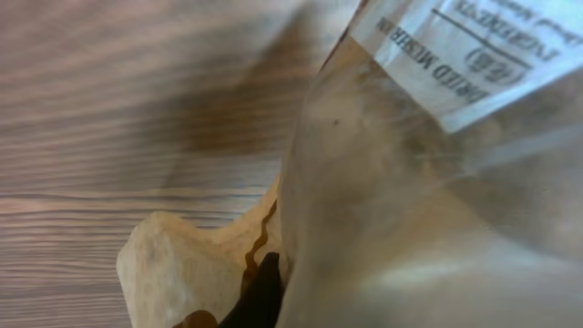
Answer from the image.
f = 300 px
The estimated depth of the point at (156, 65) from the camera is 176 mm.
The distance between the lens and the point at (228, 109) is 187 mm.
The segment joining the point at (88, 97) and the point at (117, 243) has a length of 101 mm.
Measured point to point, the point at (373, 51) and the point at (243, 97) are 87 mm apart.
